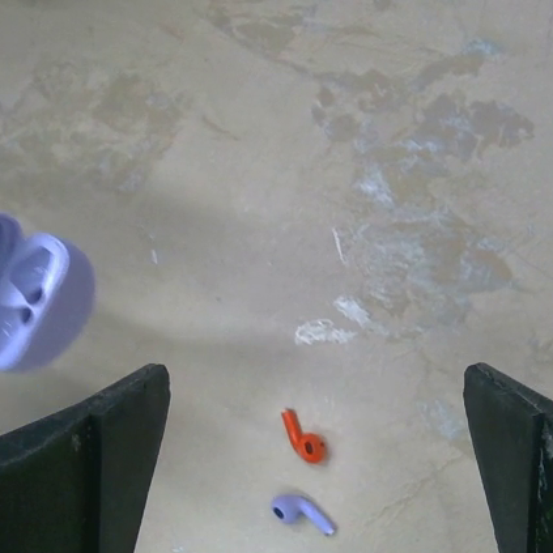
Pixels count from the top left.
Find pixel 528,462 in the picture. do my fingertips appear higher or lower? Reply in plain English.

In the picture, the fingertips appear higher than pixel 528,462.

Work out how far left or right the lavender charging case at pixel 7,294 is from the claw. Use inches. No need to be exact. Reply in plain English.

The arm's lateral step to align the jaws with the lavender charging case at pixel 7,294 is 4 inches left.

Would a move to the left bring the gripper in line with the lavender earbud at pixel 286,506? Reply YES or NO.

YES

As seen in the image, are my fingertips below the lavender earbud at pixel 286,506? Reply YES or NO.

NO.

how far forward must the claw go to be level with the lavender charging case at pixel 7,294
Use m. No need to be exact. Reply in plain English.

The fingertips would come level with the lavender charging case at pixel 7,294 after a forward move of 0.03 meters.

